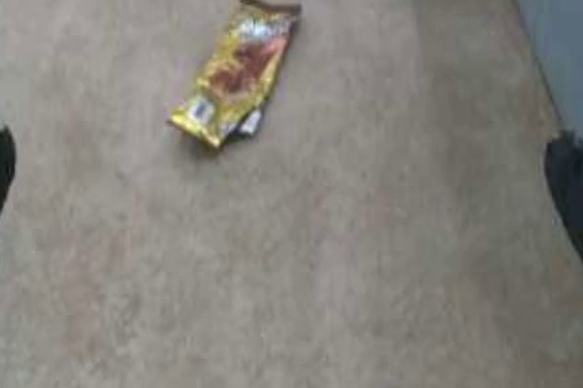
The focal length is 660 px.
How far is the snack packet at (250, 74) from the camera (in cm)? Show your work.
True span ≈ 7.2 cm
Edge pixels: (214, 53), (272, 87)
Apparent span = √((272 − 214)² + (87 − 53)²) = 67 px
Depth = focal length × true span ÷ apparent span = 660 × 7.2 ÷ 67 = 70.9 cm
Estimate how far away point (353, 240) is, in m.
0.544
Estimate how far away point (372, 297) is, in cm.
50.8
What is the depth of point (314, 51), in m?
0.712
